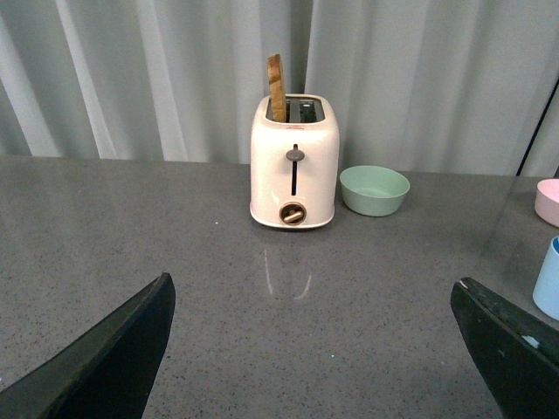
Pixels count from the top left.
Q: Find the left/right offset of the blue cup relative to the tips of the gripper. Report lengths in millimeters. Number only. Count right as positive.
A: 309
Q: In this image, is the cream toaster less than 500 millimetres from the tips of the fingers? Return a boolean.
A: True
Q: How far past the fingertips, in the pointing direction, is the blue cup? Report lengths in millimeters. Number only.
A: 233
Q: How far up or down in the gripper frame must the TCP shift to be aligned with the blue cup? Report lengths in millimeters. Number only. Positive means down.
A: 214
